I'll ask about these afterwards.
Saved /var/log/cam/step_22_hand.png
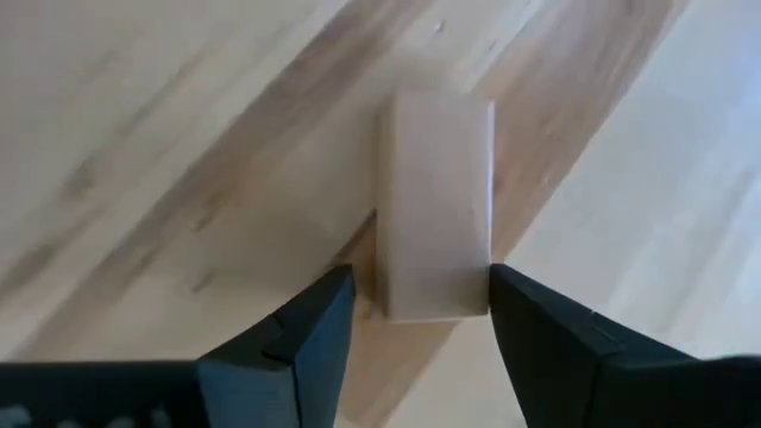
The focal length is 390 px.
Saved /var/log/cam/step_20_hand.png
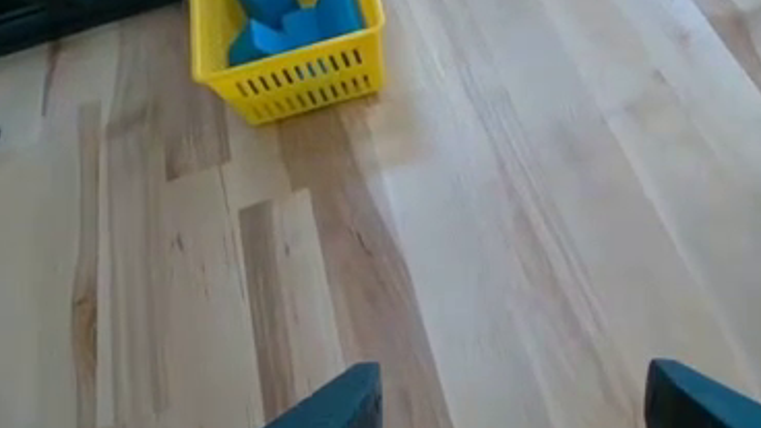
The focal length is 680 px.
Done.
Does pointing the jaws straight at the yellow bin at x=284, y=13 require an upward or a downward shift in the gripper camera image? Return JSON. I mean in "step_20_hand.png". {"answer": "up"}
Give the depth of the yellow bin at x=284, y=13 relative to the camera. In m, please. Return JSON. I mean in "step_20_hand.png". {"answer_m": 0.461}
